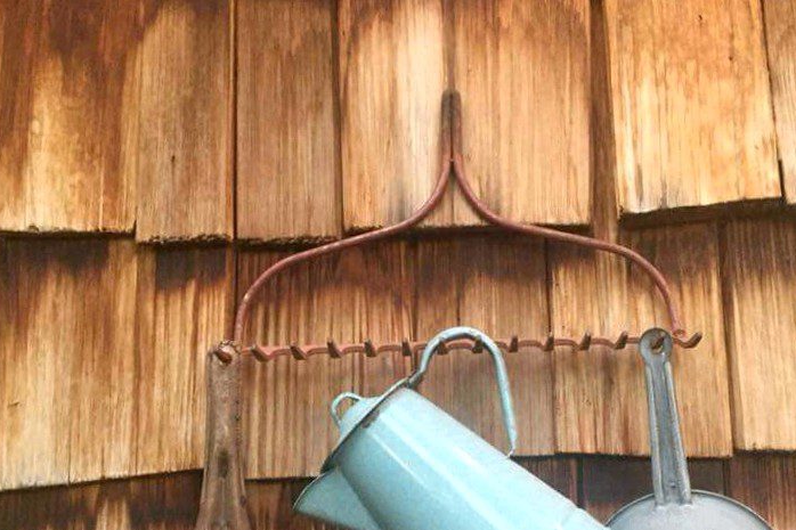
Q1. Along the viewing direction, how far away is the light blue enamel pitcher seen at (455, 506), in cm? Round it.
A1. 105 centimeters

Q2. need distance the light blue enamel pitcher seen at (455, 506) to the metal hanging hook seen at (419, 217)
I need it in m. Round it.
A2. 0.25 meters

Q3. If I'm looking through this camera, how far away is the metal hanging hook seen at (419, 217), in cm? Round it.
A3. 115 centimeters

